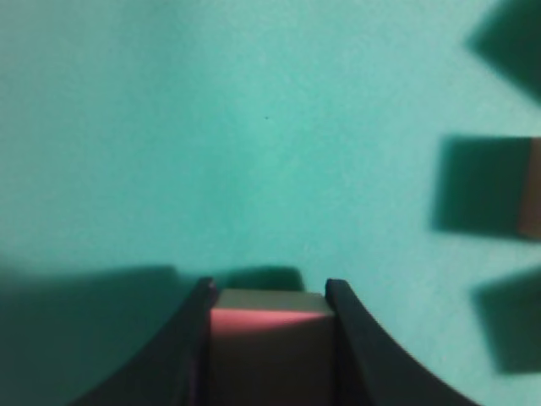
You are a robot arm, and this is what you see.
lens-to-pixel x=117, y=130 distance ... 0.134 metres
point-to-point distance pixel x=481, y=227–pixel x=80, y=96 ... 0.134 metres
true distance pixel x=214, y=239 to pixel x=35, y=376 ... 0.078 metres
